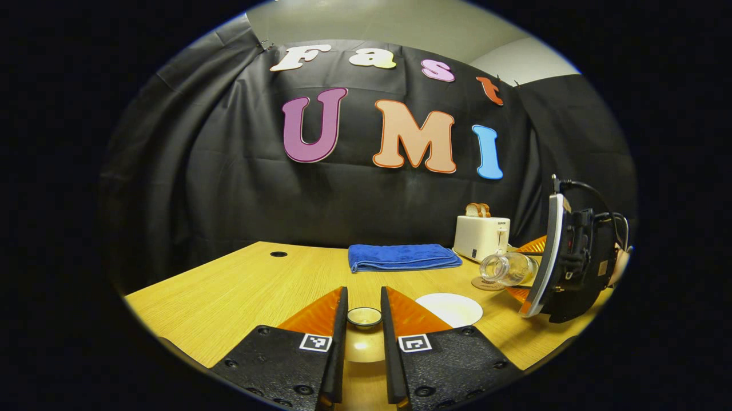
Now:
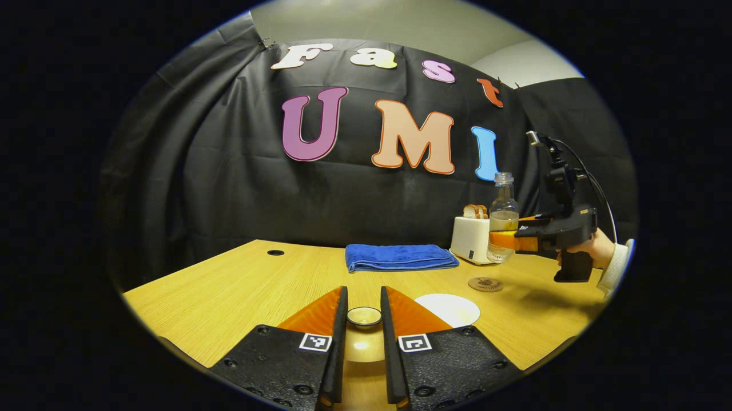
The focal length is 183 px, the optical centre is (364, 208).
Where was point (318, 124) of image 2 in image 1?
[318, 125]
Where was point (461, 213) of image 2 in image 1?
[463, 212]
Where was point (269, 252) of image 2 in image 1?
[272, 254]
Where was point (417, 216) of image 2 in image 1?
[420, 215]
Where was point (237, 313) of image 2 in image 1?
[240, 314]
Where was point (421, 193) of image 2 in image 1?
[423, 193]
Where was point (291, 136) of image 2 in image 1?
[292, 138]
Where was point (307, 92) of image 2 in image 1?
[307, 94]
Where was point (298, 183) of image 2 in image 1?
[300, 184]
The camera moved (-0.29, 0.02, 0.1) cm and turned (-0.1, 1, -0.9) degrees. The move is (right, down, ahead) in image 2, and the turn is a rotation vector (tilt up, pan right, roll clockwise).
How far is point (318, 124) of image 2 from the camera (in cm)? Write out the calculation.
Same point in image 1: (318, 125)
Lens distortion: too large to triangulate
Estimated depth: about 55.6 cm
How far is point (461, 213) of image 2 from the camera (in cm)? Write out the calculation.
Same point in image 1: (463, 212)
Lens distortion: too large to triangulate
Estimated depth: about 68.0 cm
